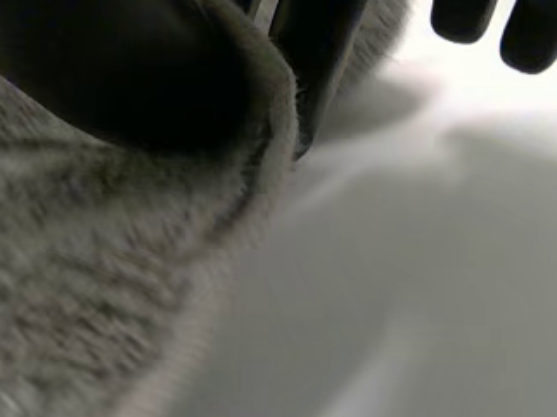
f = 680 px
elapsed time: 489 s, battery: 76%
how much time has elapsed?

489 s

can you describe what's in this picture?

a blurry close-up of fuzzy grey-brown cloth up against dark gripper parts, with a smooth pale grey surface beside it.

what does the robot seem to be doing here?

handling a piece of cloth

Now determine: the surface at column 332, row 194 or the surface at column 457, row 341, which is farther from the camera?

surface at column 332, row 194

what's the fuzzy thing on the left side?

a greyish-brown fabric, maybe a towel

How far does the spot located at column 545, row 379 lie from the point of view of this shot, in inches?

9.9

